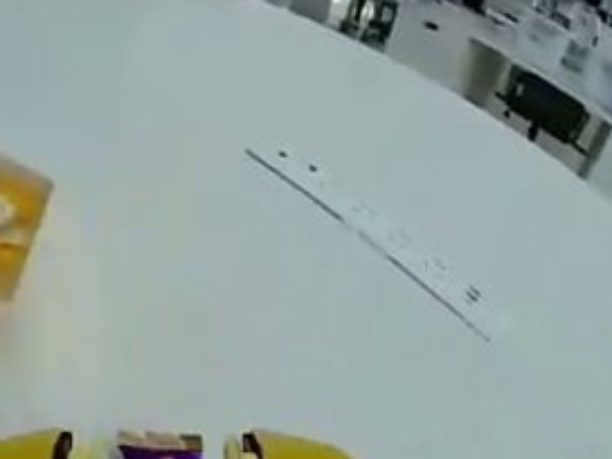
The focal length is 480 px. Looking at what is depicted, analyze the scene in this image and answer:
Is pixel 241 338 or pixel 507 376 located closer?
pixel 241 338

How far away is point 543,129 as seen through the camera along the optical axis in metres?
2.849

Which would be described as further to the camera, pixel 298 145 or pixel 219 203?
pixel 298 145

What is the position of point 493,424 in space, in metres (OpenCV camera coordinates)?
(0.143, 0.133, 0.303)

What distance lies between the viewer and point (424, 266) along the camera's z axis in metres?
0.417

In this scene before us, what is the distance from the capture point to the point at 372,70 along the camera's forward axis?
2.795 feet

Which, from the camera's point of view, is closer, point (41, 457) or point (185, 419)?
point (41, 457)

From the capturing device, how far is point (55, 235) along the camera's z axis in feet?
0.998

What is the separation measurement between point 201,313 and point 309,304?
0.262 ft

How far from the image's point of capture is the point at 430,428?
0.285 meters

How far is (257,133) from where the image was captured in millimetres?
514

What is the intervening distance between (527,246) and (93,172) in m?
0.472

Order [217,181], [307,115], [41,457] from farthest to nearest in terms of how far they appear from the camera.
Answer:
[307,115] > [217,181] > [41,457]

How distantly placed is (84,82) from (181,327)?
37.3 cm

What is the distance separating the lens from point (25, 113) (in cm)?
41.7

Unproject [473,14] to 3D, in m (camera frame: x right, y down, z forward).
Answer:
(1.073, -1.223, 2.509)

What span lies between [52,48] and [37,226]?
43.7 cm

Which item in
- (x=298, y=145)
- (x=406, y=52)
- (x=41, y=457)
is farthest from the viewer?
(x=406, y=52)

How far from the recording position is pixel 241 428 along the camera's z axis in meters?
0.244

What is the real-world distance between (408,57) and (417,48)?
69 millimetres

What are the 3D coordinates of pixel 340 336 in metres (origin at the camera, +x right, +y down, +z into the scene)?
(0.026, 0.072, 0.322)

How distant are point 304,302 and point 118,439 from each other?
0.543 feet

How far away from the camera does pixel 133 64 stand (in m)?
0.583
